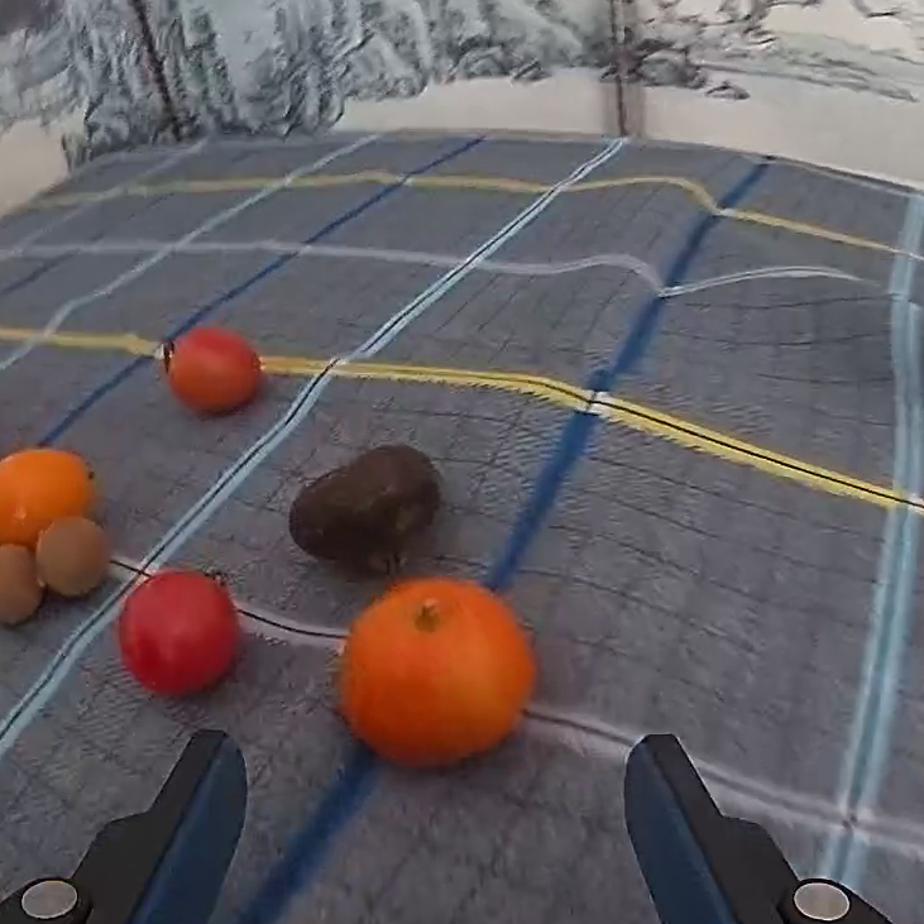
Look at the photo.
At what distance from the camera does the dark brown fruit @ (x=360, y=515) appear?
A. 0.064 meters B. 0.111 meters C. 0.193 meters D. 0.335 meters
C
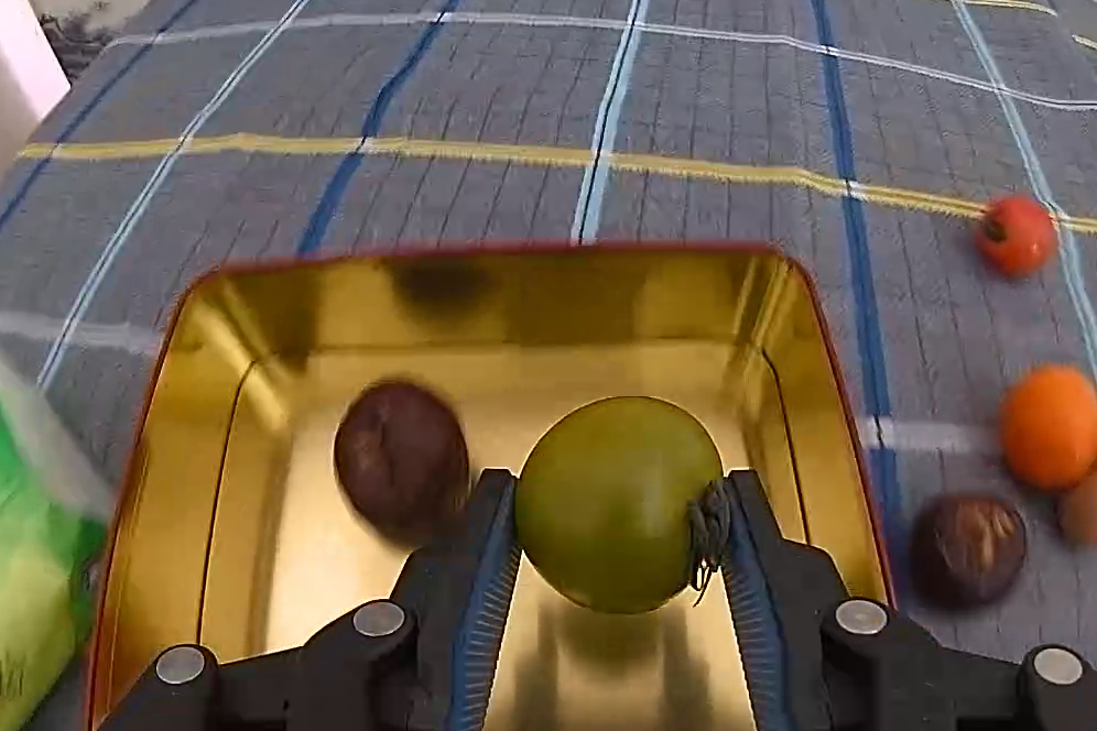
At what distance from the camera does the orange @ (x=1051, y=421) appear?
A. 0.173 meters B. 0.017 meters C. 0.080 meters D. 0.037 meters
A
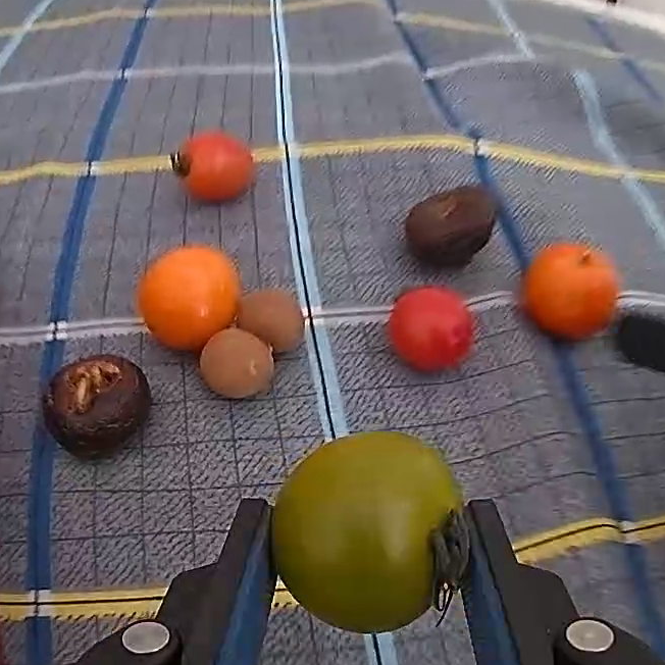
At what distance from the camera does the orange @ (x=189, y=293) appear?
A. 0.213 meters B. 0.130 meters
A
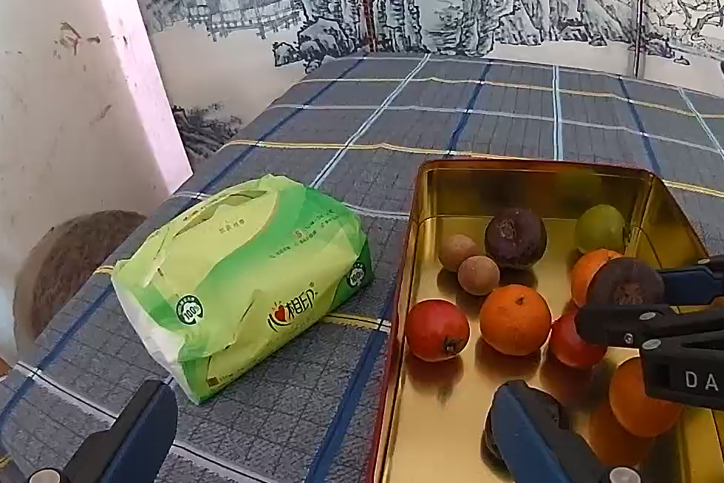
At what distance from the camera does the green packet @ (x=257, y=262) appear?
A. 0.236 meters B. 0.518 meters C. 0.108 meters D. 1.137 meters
A
